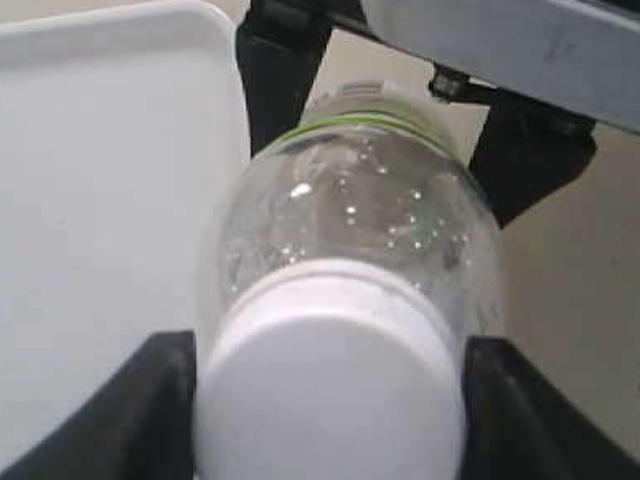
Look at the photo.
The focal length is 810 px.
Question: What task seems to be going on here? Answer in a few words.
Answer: Gripping a clear bottle

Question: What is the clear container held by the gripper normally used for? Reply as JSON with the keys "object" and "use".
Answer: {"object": "clear bottle", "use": "holding liquid"}

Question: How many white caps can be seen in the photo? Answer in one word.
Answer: One

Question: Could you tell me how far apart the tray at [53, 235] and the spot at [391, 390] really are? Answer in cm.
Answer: about 33.1 centimetres

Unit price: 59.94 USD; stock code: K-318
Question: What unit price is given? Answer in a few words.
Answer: 59.94 USD

